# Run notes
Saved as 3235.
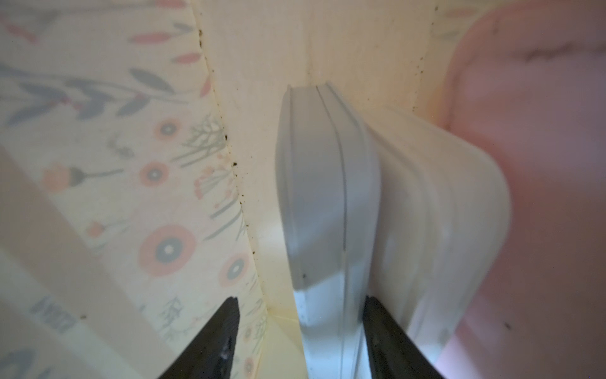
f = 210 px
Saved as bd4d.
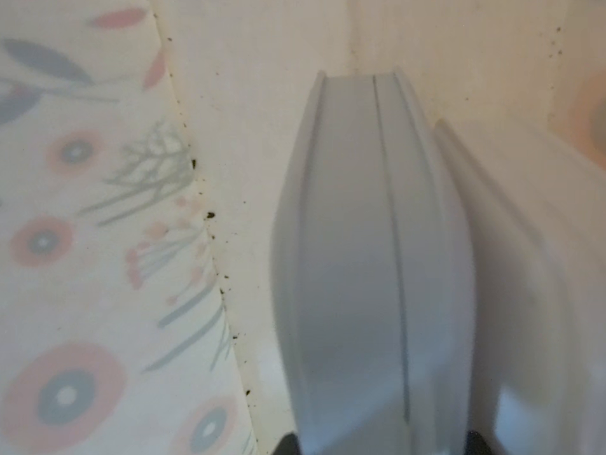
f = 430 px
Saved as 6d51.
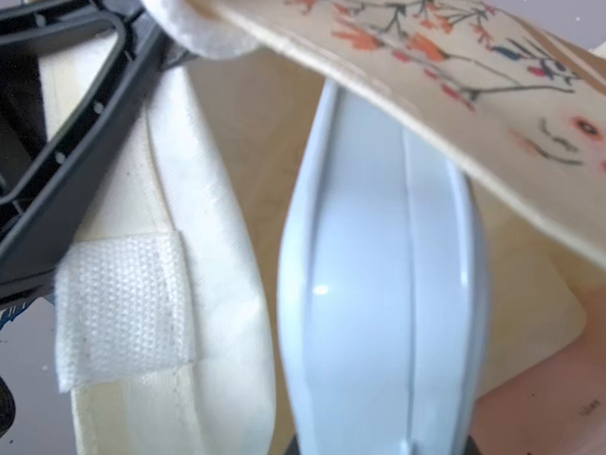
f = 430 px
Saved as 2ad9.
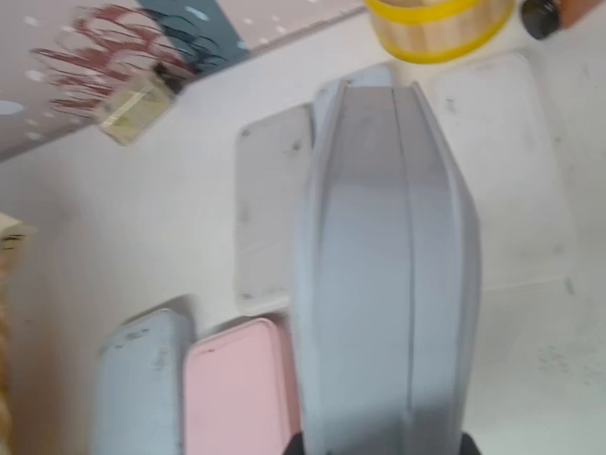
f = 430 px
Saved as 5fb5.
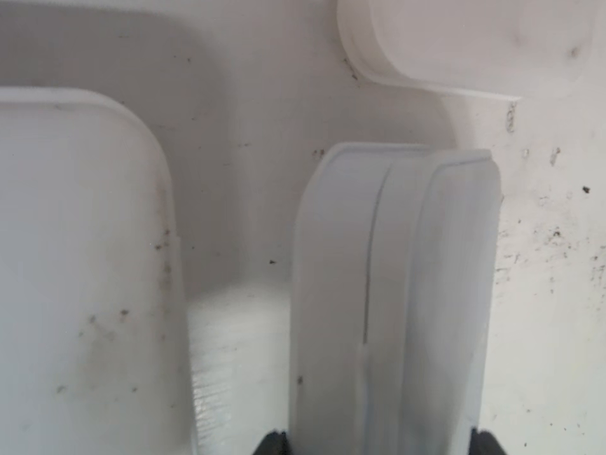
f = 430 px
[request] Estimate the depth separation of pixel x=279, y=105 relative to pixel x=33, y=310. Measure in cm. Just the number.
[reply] 3.3
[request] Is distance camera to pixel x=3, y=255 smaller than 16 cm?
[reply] Yes
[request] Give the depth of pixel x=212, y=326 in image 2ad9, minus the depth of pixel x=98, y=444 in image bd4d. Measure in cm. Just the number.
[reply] 14.0
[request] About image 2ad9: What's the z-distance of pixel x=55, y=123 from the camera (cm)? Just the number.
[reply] 72.8
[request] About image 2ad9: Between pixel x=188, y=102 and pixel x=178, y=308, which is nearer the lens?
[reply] pixel x=178, y=308
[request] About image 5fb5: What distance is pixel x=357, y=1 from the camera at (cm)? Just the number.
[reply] 11.1
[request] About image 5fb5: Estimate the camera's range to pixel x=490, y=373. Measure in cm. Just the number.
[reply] 18.3
